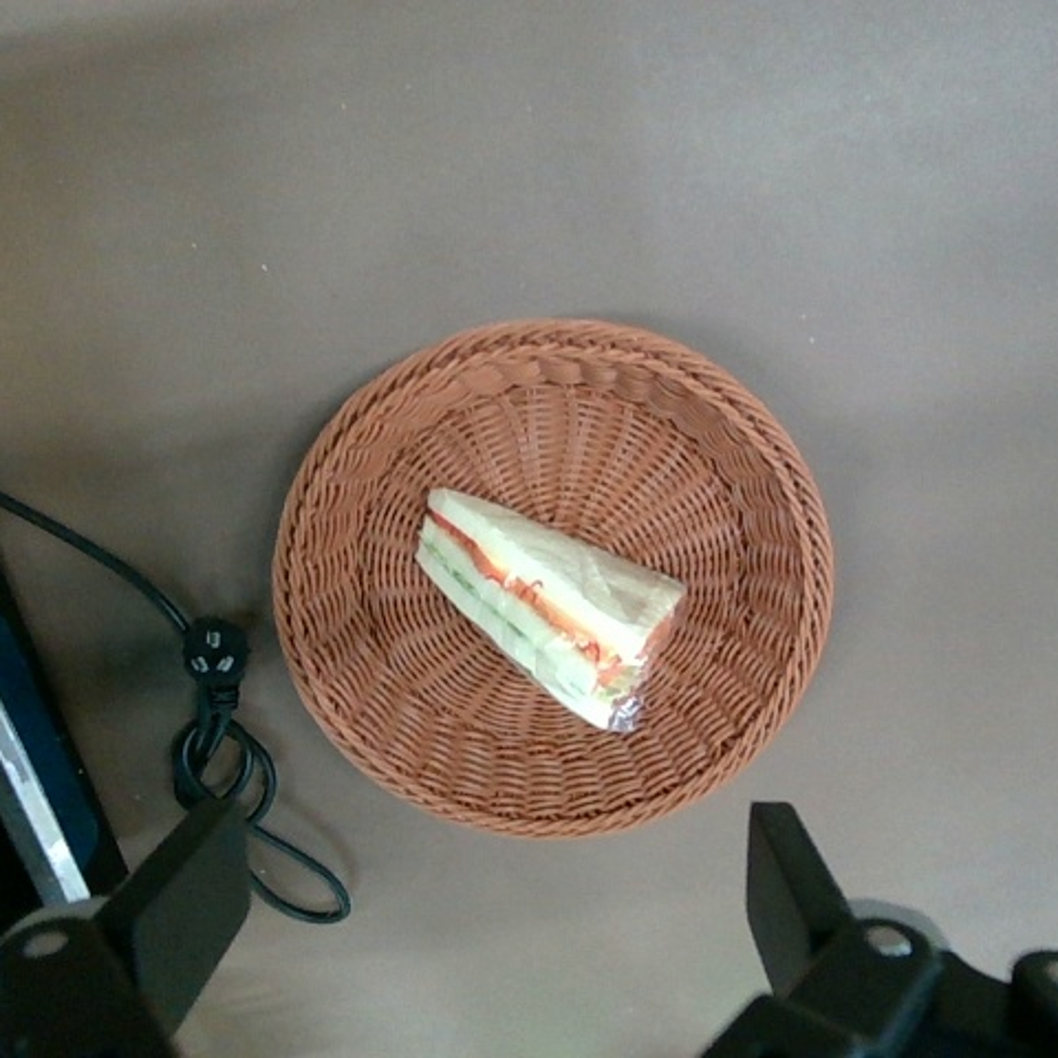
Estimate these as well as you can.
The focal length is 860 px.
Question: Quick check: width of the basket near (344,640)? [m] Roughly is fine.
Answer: 0.29 m.

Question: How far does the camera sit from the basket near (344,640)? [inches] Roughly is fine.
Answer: 19 in.

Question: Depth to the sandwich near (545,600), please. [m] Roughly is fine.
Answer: 0.40 m.

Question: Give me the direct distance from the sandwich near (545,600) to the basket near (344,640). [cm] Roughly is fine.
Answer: 14 cm.

